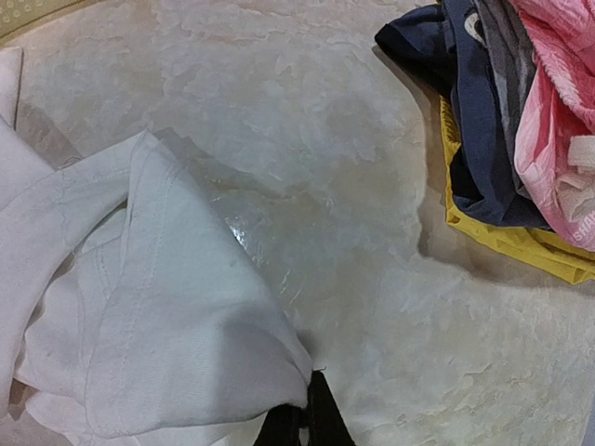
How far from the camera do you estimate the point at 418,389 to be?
18.3cm

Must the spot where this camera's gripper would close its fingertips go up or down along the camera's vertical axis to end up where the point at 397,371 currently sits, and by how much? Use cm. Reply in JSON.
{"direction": "down", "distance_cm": 4.5}

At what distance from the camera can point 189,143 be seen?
0.659ft

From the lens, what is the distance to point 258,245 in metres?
0.19

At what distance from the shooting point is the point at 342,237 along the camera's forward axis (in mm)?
200

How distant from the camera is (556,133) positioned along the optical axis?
11.0 centimetres

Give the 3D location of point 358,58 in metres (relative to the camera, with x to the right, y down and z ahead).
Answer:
(0.050, -0.138, 0.240)

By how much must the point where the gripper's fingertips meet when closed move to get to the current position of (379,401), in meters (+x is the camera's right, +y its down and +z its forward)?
(0.051, 0.064, 0.084)

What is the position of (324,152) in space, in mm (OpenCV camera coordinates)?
(18, -47, 213)

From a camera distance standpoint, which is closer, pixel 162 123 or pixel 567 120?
pixel 567 120

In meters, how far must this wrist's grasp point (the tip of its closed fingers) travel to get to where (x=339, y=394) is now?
0.10

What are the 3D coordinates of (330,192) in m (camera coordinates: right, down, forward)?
(0.021, -0.019, 0.207)

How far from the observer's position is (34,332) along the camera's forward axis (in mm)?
145

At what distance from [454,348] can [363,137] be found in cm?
16.5

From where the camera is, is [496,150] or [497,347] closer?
[496,150]

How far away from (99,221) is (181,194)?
6.0cm

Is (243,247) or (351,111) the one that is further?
(351,111)

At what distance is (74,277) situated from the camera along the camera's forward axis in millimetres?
161

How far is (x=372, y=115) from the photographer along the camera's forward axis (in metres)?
0.23

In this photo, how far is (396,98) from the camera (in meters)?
0.23

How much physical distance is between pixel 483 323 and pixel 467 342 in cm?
2.0

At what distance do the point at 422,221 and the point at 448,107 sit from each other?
8.9 centimetres

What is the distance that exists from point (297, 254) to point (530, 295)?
0.655ft

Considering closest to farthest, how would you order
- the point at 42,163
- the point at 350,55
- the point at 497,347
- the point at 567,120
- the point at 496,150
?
the point at 567,120 < the point at 496,150 < the point at 42,163 < the point at 497,347 < the point at 350,55

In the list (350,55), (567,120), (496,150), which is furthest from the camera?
(350,55)

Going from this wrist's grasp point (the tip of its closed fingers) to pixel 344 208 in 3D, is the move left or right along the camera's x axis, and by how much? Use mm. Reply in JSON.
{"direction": "right", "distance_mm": 28}

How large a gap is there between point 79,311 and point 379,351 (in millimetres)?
189
